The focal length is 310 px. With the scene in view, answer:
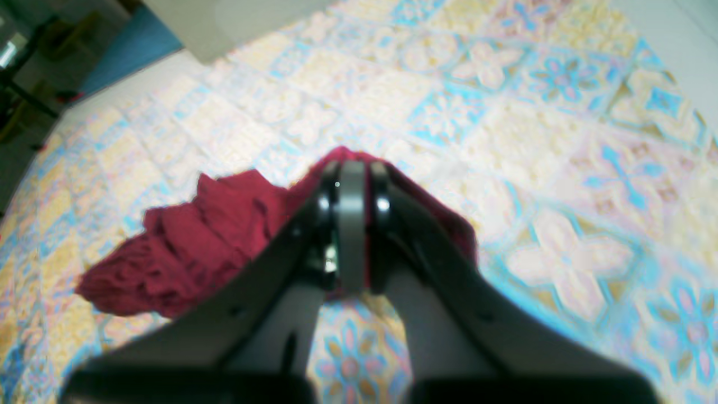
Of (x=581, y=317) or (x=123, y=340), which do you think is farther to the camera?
(x=123, y=340)

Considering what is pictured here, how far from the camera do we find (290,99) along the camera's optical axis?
511 mm

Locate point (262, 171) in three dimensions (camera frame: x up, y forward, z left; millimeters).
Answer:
(47, 444, 141)

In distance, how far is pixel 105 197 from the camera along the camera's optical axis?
0.582 metres

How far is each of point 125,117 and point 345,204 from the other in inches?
35.10

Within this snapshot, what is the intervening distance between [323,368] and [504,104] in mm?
329

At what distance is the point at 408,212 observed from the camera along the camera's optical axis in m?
0.091

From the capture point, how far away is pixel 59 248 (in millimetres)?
550

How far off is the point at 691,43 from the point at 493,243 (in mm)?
284

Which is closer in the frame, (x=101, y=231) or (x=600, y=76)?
(x=600, y=76)

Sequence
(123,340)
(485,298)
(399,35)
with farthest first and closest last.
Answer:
(399,35) → (123,340) → (485,298)

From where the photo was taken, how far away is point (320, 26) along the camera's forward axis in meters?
0.601

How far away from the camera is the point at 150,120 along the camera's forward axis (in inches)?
26.78

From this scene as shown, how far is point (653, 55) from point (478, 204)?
9.23 inches

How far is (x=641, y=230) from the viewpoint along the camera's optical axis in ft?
0.766

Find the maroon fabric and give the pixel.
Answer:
(207, 247)

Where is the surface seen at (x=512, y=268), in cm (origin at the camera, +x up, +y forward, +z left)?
(-5.4, 25.5, -12.8)

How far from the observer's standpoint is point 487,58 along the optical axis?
1.272 feet
